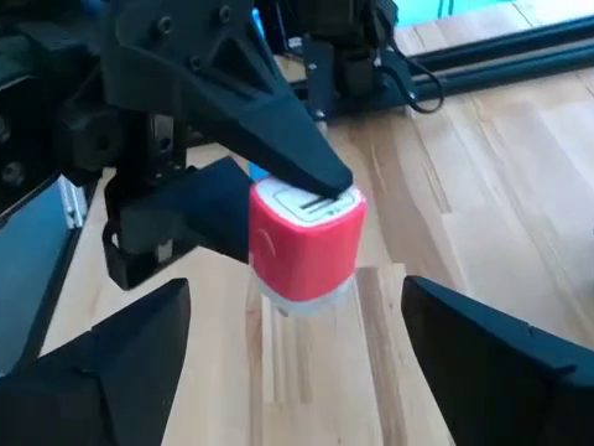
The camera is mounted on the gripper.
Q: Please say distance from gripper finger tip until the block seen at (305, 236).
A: 1.6 cm
